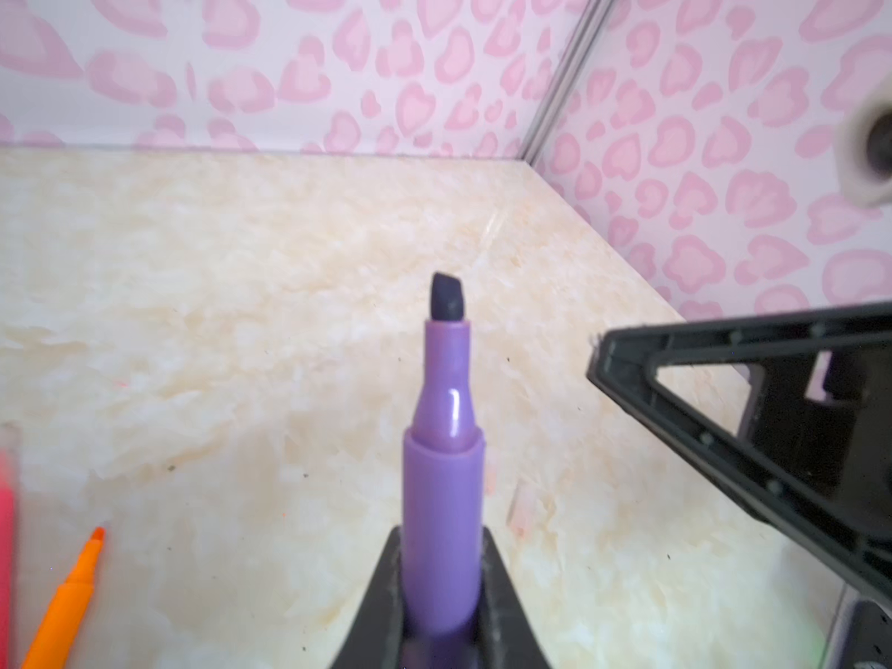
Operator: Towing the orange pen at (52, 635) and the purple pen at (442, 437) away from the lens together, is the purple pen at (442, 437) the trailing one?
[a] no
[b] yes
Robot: b
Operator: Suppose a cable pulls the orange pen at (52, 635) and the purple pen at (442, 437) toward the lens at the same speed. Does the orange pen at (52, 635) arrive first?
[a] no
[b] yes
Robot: a
